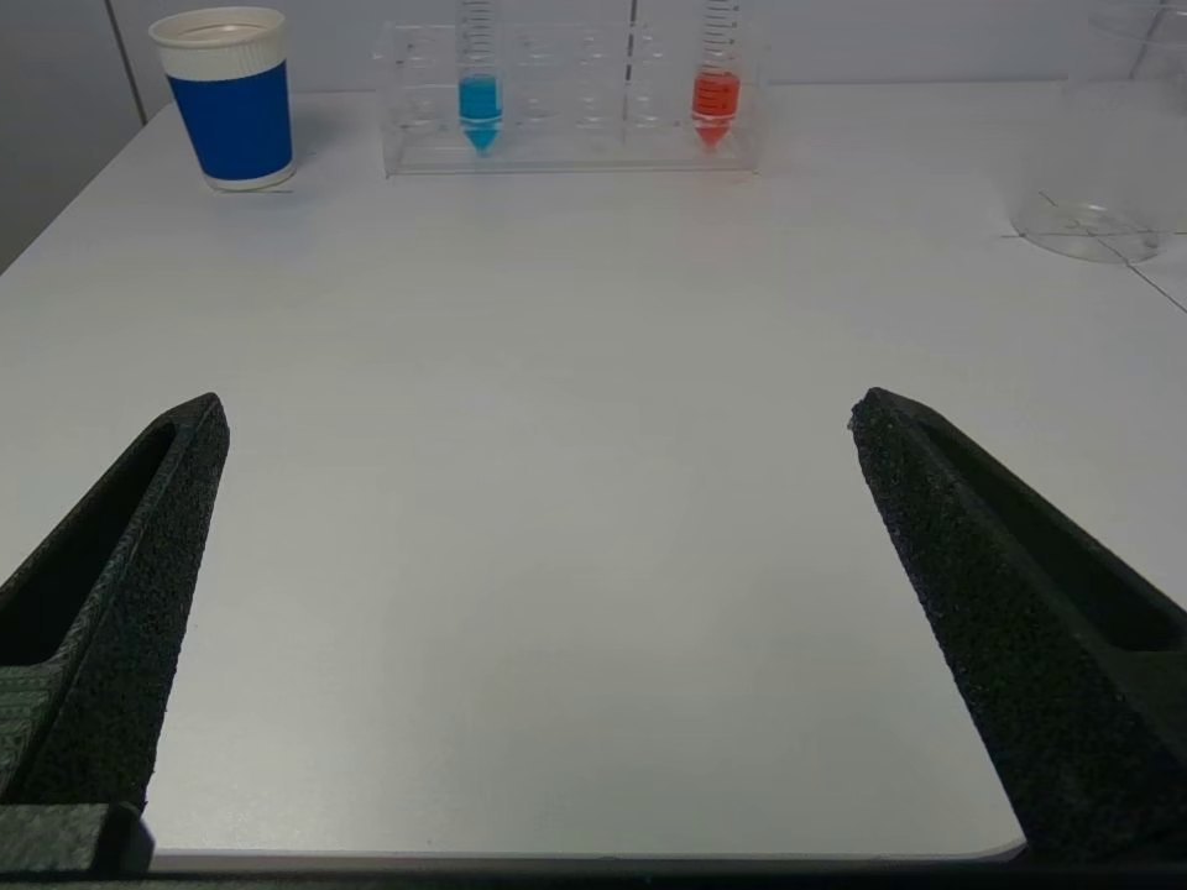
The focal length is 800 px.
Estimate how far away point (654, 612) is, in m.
0.26
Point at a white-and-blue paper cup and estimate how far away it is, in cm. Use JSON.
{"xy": [223, 45], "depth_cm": 44.2}
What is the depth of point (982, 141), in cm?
54.2
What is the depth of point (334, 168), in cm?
52.8
